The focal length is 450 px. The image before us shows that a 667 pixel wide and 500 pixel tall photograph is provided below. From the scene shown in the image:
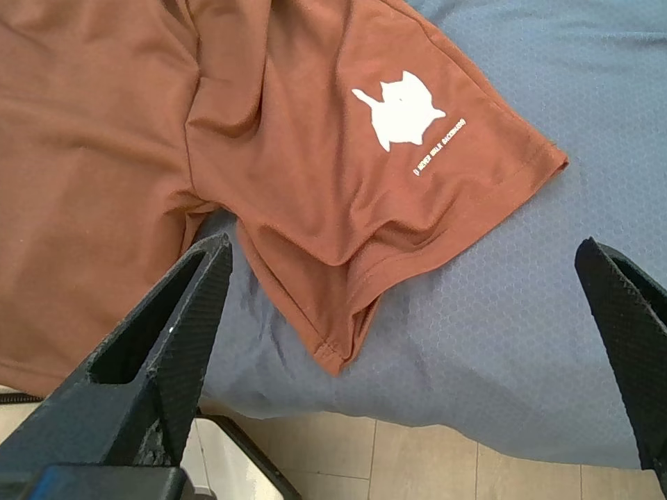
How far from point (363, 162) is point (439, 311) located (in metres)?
0.111

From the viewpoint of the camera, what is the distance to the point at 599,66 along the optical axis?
314 millimetres

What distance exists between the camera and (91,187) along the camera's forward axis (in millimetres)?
318

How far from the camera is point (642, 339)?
0.267ft

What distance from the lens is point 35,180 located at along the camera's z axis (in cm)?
32.6

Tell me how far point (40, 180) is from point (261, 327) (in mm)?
184

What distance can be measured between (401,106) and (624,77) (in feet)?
0.548

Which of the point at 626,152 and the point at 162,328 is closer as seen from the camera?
the point at 162,328

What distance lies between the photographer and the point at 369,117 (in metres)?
0.305

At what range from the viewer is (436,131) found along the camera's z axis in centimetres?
30.4

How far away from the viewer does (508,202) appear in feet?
0.960

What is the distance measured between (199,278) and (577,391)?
26.8 cm

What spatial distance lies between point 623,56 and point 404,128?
0.177m

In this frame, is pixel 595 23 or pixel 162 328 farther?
pixel 595 23

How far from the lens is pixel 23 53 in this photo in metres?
0.360

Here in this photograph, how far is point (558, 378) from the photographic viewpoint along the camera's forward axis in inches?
10.74

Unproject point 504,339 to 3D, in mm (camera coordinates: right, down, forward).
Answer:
(110, 58, 281)

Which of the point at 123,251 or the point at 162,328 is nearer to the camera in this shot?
the point at 162,328

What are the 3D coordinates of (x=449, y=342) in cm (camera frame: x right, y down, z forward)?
(7.7, 6.0, 28.8)

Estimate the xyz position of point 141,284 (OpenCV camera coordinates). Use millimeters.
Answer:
(-134, 24, 326)

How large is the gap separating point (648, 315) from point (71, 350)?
0.356 meters
